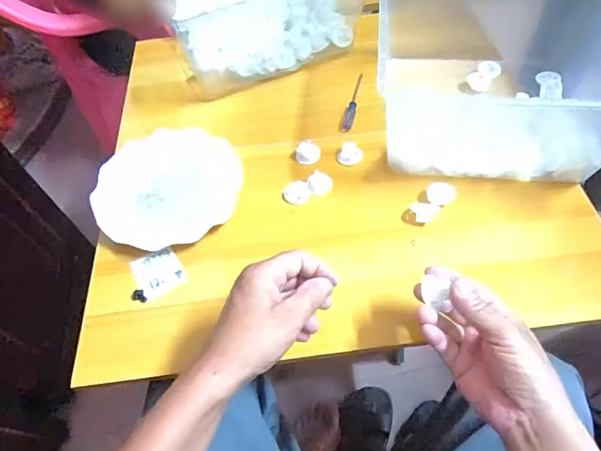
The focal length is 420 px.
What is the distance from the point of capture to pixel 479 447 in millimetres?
413

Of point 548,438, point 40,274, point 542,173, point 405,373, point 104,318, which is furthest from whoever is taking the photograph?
point 405,373

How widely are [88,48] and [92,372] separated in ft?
2.679

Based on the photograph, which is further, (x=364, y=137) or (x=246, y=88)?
(x=246, y=88)

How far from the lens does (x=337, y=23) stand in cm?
67.8

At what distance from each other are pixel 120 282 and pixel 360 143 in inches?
13.61

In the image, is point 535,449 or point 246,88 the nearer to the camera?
point 535,449

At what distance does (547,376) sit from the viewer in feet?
1.020

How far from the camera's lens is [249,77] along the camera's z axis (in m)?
0.658

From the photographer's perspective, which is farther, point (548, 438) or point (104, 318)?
point (104, 318)

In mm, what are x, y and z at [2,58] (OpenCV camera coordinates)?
(-961, -540, 1369)

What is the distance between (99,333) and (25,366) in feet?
1.399

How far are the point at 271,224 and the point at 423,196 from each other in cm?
19.1

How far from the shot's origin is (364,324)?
1.458 feet

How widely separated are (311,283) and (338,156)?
0.244 metres

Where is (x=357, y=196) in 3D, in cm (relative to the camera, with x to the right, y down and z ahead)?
(7.2, -3.7, 53.5)

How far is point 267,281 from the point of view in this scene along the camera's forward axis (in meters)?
0.348

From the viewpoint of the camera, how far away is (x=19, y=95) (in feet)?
4.164

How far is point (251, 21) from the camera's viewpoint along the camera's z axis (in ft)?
2.264

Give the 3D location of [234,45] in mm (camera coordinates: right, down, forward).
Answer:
(-106, -289, 678)

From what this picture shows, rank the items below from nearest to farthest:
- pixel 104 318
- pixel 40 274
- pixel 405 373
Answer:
pixel 104 318, pixel 40 274, pixel 405 373

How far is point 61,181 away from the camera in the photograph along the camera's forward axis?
1.276m

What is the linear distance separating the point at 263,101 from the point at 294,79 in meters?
0.064
